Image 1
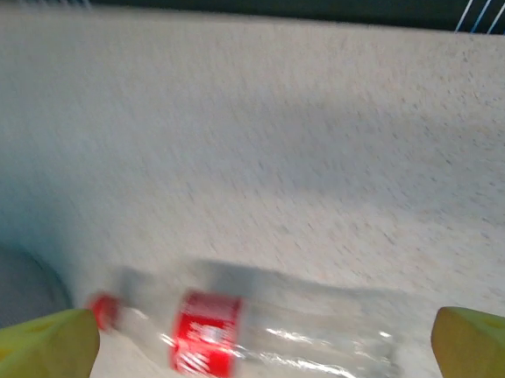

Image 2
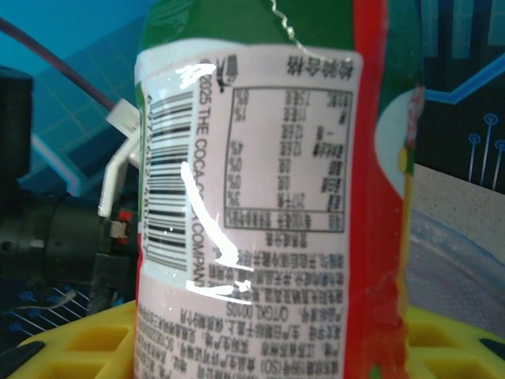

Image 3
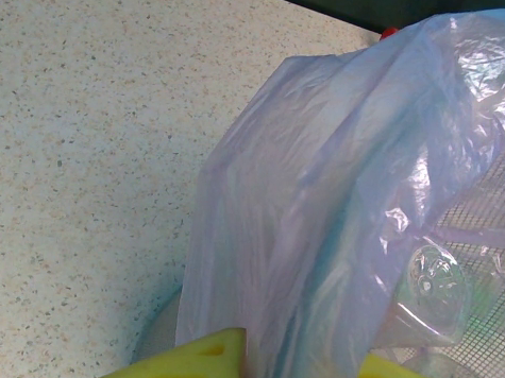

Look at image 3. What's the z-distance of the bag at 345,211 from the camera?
Approx. 6.6 cm
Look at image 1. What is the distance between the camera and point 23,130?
Approx. 41.7 cm
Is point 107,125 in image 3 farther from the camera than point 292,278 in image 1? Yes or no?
Yes
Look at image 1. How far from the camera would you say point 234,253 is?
Approx. 32.5 cm
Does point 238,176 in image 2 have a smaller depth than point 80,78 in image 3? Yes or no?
Yes
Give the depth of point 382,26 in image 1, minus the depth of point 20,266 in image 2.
24.9 cm
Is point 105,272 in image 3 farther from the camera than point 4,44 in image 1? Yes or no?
No
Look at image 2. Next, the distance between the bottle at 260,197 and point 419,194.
Approx. 56.7 cm
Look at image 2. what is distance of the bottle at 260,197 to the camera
Approx. 4.9 cm
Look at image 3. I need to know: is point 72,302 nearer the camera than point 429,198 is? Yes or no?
No
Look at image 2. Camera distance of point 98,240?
Approx. 18.9 cm
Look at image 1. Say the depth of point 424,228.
Approx. 31.6 cm
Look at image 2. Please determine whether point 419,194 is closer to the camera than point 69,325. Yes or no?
No
